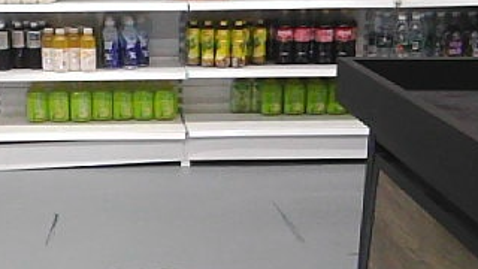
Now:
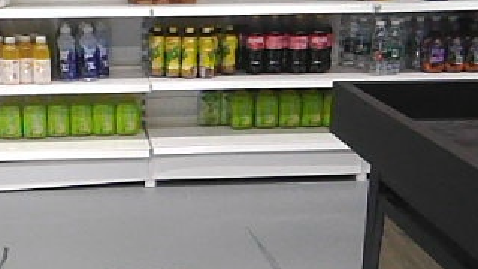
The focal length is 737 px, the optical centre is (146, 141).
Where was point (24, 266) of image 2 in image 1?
[72, 229]
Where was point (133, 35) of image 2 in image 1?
[172, 27]
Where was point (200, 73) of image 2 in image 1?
[233, 63]
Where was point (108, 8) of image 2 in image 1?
[149, 2]
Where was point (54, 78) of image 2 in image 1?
[99, 66]
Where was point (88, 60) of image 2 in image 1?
[130, 50]
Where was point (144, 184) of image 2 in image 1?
[179, 164]
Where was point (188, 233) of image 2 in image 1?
[219, 206]
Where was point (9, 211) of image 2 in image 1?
[58, 185]
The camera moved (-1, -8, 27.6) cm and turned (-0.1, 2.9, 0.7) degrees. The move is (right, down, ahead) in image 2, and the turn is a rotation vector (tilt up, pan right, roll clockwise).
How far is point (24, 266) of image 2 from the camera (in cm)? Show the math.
Match in image 1: (72, 229)
Lens distortion: small
Corrected for the turn = (72, 229) rotated by (0.1, -2.9, -0.7) degrees = (35, 229)
Disparity in y = 229 - 266 = -37 px
Pixels from centre = 229 - 141 = 88 px
Depth = (focal length × move down - pixels from centre × move ahead) / disparity = (737 × (-8) - 88 × 27.6) / (-37) = (-5896 - 2428.8) / (-37) = -8324.8 / (-37) = 225.0 cm
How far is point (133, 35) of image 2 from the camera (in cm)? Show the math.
Match in image 1: (172, 27)
Lens distortion: small
Corrected for the turn = (172, 27) rotated by (0.1, -2.9, -0.7) degrees = (133, 26)
Disparity in y = 26 - 35 = -9 px, too small to triangulate
Depth ≈ 317.2 cm
